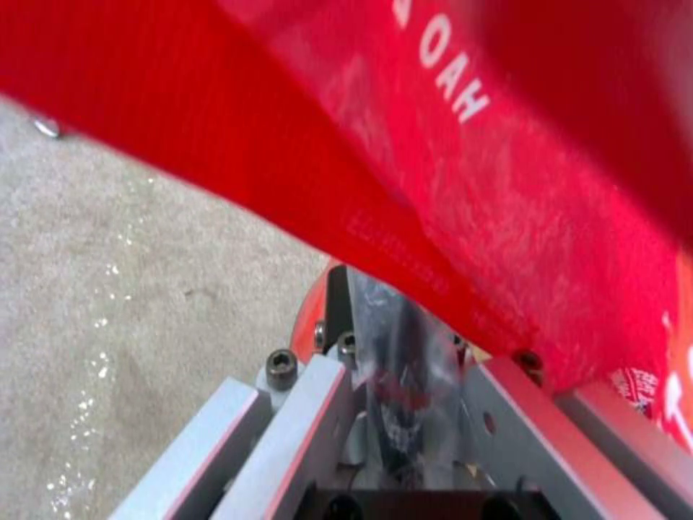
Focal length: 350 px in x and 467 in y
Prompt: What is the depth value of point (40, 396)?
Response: Roughly 37 centimeters

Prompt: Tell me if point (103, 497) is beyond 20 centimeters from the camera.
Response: Yes

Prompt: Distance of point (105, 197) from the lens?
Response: Roughly 49 centimeters

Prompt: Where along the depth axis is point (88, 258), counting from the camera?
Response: Roughly 44 centimeters

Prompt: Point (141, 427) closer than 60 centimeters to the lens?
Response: Yes

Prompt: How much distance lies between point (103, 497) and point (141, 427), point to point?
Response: Roughly 5 centimeters

